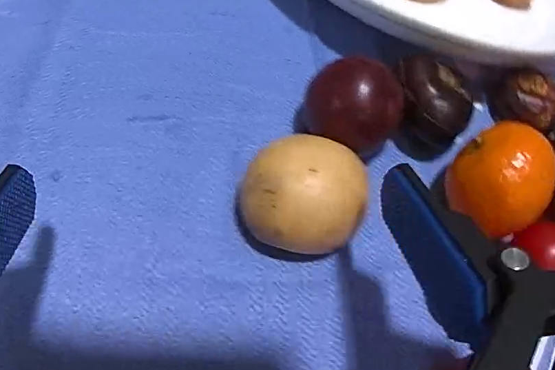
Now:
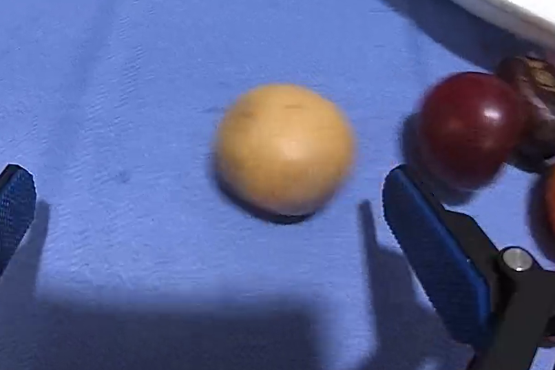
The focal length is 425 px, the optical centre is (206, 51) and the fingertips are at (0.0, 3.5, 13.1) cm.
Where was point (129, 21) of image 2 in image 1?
[66, 44]
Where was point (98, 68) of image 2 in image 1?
[37, 85]
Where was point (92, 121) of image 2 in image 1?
[30, 130]
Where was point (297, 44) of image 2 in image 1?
[212, 61]
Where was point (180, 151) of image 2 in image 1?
[105, 154]
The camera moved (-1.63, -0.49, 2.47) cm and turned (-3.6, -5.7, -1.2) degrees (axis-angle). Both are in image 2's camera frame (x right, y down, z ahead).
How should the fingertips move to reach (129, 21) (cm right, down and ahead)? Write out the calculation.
In image 1: (66, 44)
Lens distortion: too large to triangulate
Depth ≈ 19.4 cm
Right of the camera = (x - centre x) · depth / focal length = (129 - 206) · 19.4 / 425 = -3.5 cm
Down from the camera = (y - centre y) · depth / focal length = (21 - 51) · 19.4 / 425 = -1.4 cm
Offset = (right, down, depth) - fingertips = (-3.5, -1.4, 19.4) - (0.0, 3.5, 13.1) = (-3.5, -4.9, 6.3) cm
Between the fingers? no
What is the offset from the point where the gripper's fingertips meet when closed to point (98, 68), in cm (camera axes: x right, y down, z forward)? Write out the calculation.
In image 1: (37, 85)
Lens distortion: too large to triangulate
Depth ≈ 17.5 cm
Right of the camera ≈ -4.6 cm
Down from the camera ≈ 0.7 cm
Offset = (right, down, depth) - fingertips = (-4.6, 0.7, 17.5) - (0.0, 3.5, 13.1) = (-4.6, -2.8, 4.4) cm
Between the fingers? no
